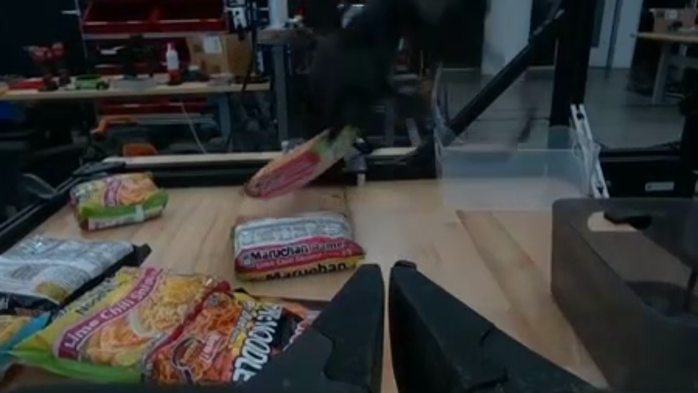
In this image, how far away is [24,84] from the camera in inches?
110.09

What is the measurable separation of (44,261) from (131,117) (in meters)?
2.779

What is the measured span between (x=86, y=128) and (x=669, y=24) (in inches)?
177.41

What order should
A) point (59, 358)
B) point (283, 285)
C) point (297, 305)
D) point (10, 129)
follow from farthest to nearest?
point (10, 129)
point (283, 285)
point (297, 305)
point (59, 358)

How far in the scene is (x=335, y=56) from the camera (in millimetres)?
520

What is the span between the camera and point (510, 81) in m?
0.734

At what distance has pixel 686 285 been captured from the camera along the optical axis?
454 mm

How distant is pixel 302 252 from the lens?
49.1 centimetres

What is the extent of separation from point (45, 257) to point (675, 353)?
512 millimetres

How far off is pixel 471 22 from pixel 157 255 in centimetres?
40.7

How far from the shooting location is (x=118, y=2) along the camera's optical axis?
11.399ft

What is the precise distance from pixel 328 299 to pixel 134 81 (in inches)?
111.62

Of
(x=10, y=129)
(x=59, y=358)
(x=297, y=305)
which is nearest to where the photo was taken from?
(x=59, y=358)

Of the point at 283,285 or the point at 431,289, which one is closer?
the point at 431,289

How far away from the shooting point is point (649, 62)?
4479mm

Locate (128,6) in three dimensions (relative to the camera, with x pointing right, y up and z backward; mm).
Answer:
(-1532, 1316, -3485)

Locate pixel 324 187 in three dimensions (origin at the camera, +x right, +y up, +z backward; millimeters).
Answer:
(-37, 14, -744)

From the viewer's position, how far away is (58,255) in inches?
18.44

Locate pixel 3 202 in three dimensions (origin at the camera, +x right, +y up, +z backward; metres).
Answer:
(-1.871, -0.034, -2.699)

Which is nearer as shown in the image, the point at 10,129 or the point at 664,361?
the point at 664,361

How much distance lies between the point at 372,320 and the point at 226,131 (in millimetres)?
3076

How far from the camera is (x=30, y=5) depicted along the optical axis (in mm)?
3510

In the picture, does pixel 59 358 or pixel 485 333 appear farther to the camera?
pixel 59 358
